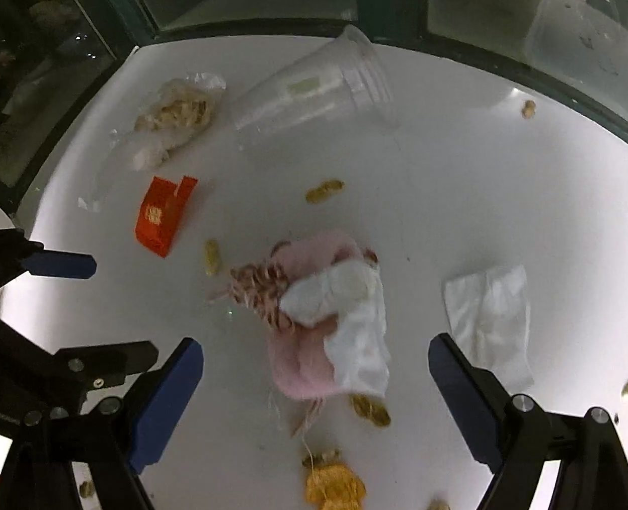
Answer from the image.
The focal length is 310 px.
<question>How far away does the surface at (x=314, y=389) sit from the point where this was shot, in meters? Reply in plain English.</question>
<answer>Maybe 0.150 m.</answer>
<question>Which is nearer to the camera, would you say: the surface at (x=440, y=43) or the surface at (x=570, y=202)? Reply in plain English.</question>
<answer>The surface at (x=570, y=202) is closest.</answer>
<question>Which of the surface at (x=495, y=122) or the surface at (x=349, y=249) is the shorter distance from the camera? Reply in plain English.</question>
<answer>That would be the surface at (x=349, y=249).</answer>
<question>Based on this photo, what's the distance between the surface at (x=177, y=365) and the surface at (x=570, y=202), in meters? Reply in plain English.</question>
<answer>Somewhere around 0.300 m.</answer>
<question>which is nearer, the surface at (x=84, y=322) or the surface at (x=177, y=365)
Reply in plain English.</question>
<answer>The closer one is the surface at (x=177, y=365).</answer>
